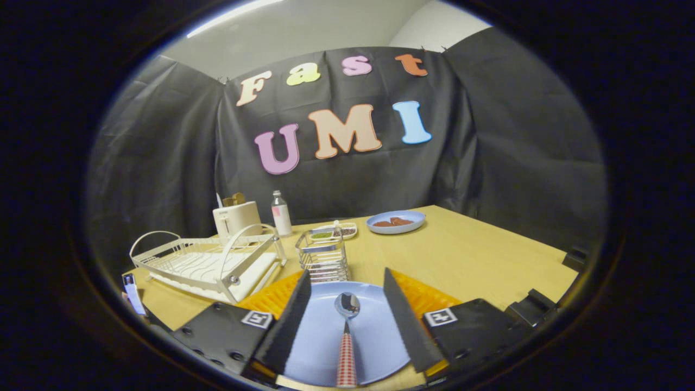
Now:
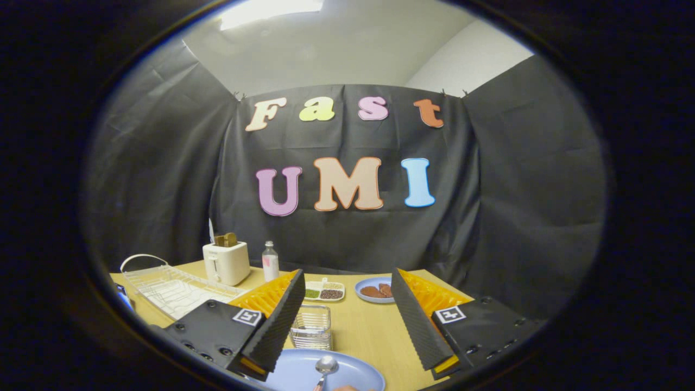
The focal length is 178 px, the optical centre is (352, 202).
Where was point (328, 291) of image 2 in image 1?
[340, 230]
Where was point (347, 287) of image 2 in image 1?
[359, 225]
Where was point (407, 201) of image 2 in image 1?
[404, 139]
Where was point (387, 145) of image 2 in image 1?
[376, 93]
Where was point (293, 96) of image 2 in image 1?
[277, 68]
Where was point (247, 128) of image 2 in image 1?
[238, 103]
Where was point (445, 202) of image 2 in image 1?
[442, 137]
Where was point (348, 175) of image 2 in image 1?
[343, 122]
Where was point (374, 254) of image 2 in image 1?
[381, 195]
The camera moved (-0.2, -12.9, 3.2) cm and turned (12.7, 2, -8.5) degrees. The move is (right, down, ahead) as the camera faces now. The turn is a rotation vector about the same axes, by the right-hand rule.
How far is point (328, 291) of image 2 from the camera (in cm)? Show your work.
In image 1: (340, 230)
Lens distortion: too large to triangulate
Estimated depth ≈ 53.7 cm
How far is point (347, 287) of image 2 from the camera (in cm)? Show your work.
In image 1: (359, 225)
Lens distortion: too large to triangulate
Estimated depth ≈ 60.2 cm
